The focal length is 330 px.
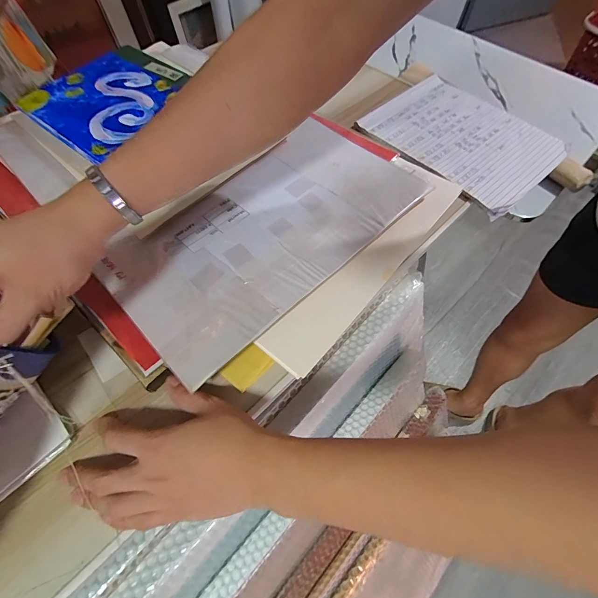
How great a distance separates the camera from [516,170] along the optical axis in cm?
46.4

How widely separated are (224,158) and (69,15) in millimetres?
1023

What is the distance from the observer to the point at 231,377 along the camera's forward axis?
12.46 inches

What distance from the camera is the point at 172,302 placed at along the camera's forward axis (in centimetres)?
33.0

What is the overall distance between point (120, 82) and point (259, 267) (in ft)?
1.217

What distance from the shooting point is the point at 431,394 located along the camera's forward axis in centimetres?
62.5

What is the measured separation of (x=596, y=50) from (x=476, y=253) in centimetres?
117.7

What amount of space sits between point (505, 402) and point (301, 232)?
101.7cm

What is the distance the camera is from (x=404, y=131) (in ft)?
1.656

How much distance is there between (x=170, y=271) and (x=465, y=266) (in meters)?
1.219

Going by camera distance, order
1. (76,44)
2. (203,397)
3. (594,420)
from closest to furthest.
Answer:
(203,397), (594,420), (76,44)

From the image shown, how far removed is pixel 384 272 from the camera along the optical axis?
35.5 cm

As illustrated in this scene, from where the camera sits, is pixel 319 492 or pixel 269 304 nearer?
pixel 319 492

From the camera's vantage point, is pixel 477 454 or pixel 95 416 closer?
pixel 477 454

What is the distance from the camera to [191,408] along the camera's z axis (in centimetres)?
28.5

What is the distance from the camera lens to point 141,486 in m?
0.250

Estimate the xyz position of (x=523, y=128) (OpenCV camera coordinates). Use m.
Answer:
(0.345, -0.262, 0.507)

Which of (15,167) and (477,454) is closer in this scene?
(477,454)

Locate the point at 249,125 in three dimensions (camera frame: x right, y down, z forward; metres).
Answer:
(-0.040, -0.140, 0.266)

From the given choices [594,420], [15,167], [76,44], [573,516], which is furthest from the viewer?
[76,44]

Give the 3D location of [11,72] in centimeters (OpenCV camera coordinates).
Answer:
(-44.9, -35.4, 51.6)

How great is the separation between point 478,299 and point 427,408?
0.786 m

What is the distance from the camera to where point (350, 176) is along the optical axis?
1.341ft
